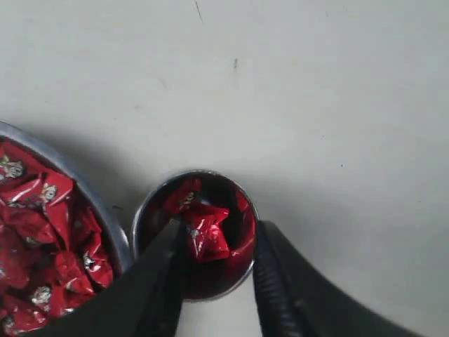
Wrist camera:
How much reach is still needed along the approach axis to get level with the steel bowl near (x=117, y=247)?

3 inches

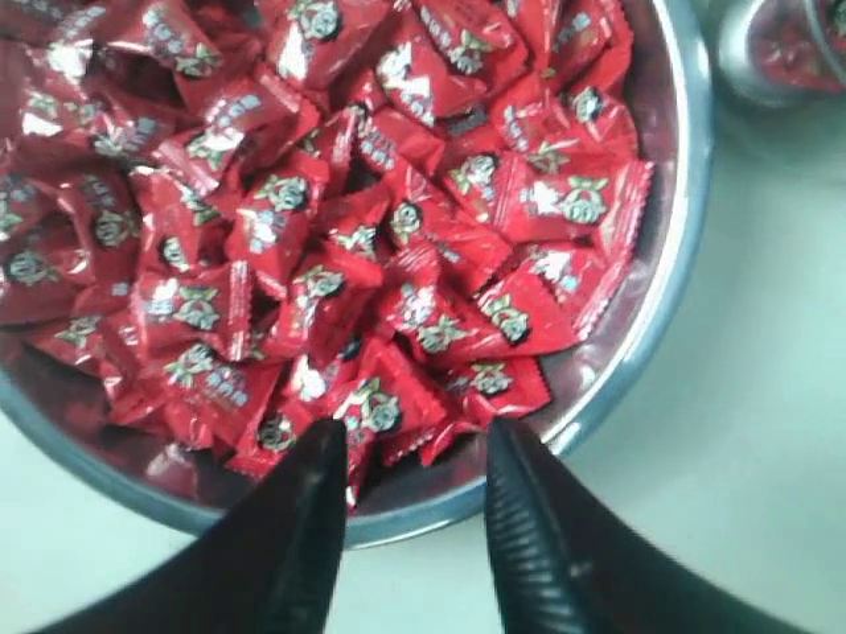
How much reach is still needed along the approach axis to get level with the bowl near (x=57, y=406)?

3 inches

